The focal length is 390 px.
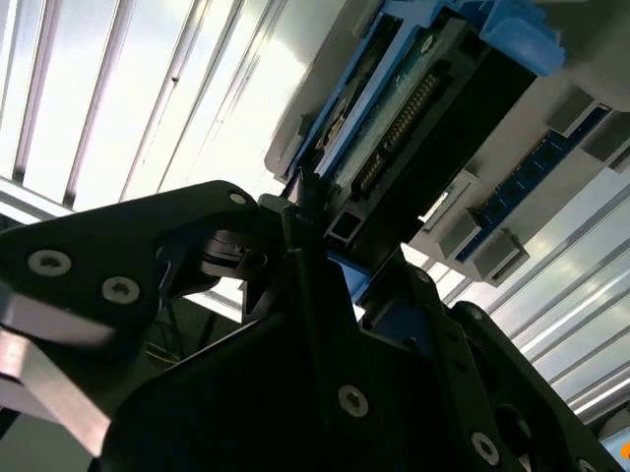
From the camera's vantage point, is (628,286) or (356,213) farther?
(628,286)

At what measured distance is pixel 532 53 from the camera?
3.40 inches

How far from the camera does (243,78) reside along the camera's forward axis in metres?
0.259

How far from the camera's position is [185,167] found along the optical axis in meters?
0.295

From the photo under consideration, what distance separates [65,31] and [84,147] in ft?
0.259

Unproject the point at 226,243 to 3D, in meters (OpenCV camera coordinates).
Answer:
(-0.023, 0.002, 0.106)

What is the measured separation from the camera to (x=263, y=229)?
0.111 metres

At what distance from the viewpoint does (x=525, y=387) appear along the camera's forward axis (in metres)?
0.096

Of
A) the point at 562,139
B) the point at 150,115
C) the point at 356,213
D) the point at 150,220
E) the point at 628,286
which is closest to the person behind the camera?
the point at 150,220

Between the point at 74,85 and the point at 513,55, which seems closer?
the point at 513,55

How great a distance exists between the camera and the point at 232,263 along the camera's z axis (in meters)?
0.109

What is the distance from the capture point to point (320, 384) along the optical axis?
0.064 metres

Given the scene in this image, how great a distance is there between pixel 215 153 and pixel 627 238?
12.93 inches

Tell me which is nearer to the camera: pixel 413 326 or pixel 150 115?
pixel 413 326

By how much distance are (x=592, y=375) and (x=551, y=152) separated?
10.56 inches

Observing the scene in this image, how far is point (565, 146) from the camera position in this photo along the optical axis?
0.247 m

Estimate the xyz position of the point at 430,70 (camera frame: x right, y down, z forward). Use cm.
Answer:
(3.0, -4.2, 10.0)

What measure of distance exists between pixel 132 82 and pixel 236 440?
270mm

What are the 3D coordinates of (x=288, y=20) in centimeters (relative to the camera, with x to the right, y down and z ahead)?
(-1.5, -13.2, 24.0)

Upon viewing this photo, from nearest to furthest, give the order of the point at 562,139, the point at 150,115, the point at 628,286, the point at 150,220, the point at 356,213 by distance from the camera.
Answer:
the point at 150,220
the point at 356,213
the point at 562,139
the point at 150,115
the point at 628,286

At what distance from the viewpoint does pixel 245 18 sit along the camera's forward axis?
24.0 centimetres

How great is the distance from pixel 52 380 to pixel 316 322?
4.5cm

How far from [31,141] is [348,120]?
0.887 ft
